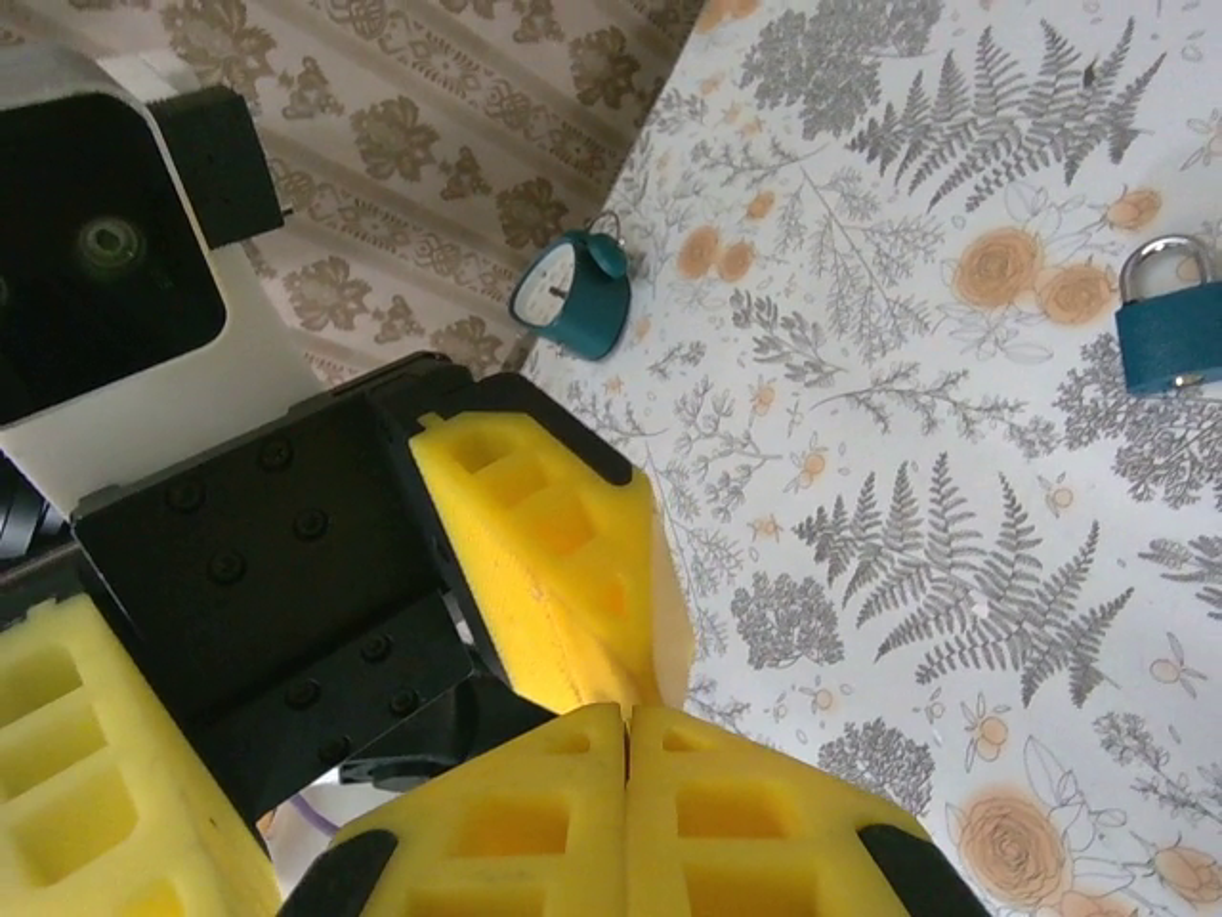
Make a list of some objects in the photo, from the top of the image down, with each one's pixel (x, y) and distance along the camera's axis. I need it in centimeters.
- teal alarm clock: [575, 295], 52.9 cm
- blue padlock: [1173, 341], 27.6 cm

